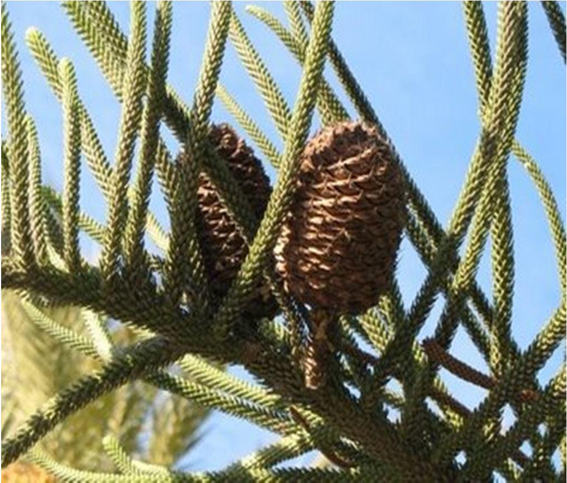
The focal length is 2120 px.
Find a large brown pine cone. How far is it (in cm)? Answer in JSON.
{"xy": [220, 221], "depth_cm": 119.7}
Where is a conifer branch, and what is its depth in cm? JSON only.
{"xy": [71, 166], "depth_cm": 117.4}
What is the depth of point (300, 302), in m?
1.202
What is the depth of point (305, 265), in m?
1.151
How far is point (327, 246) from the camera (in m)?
1.143
